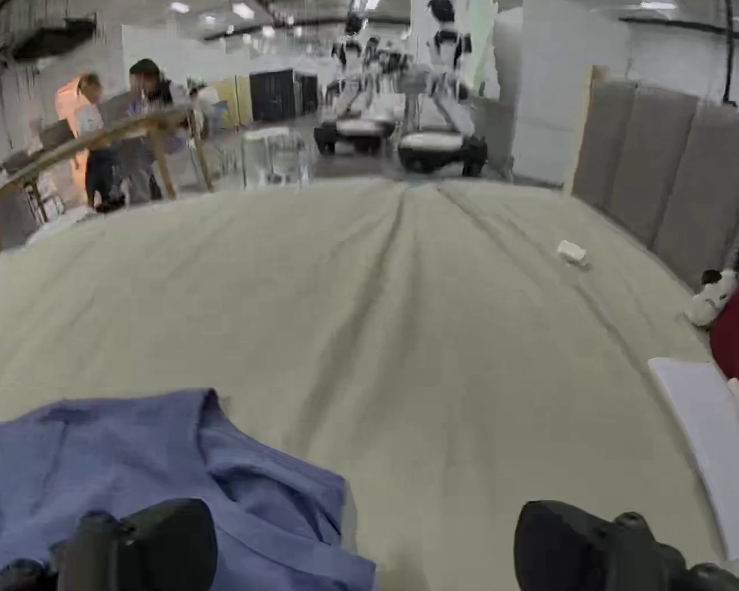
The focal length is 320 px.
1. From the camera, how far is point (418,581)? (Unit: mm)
The camera is 128 mm from point (418,581).
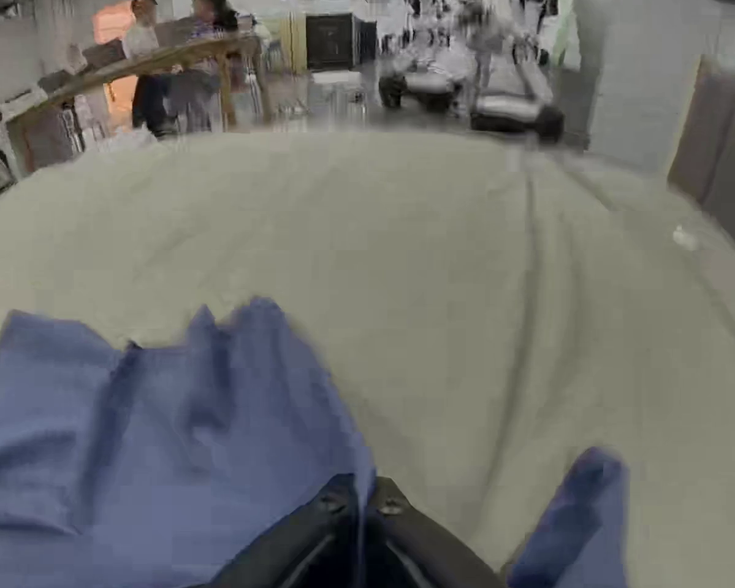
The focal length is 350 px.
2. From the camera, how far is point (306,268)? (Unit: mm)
The camera is 350 mm from point (306,268).
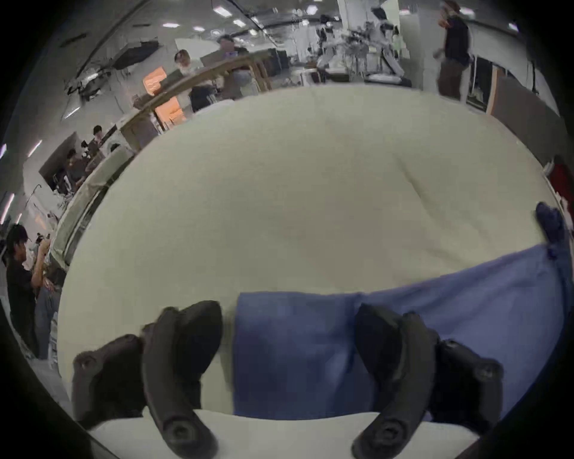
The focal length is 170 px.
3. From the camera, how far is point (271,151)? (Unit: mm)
The camera is 225 mm from point (271,151).
